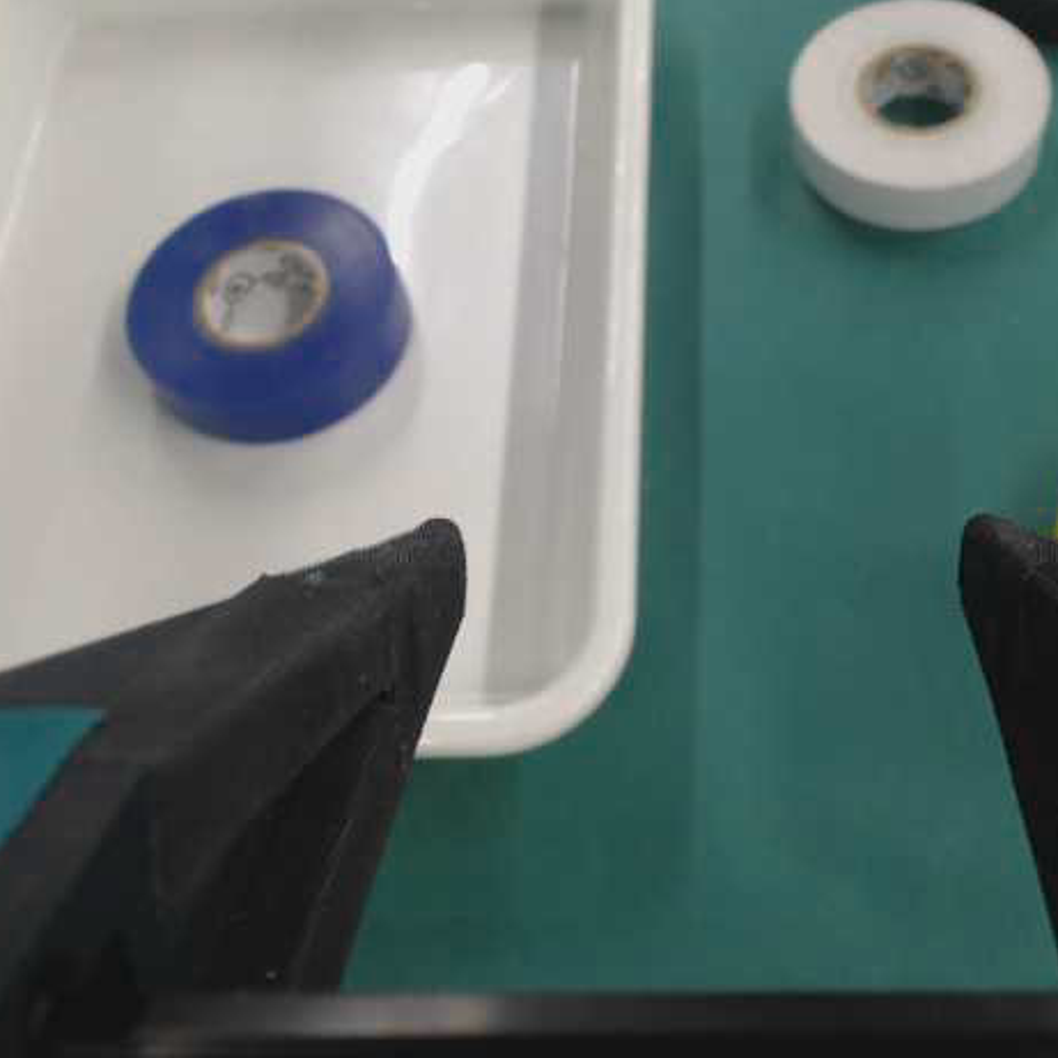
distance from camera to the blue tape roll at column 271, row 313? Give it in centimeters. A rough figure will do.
About 42 centimeters

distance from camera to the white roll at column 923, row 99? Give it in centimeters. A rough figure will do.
About 45 centimeters

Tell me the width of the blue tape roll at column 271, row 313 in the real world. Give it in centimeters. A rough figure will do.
About 7 centimeters

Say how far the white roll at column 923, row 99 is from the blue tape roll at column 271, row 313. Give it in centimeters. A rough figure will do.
About 21 centimeters

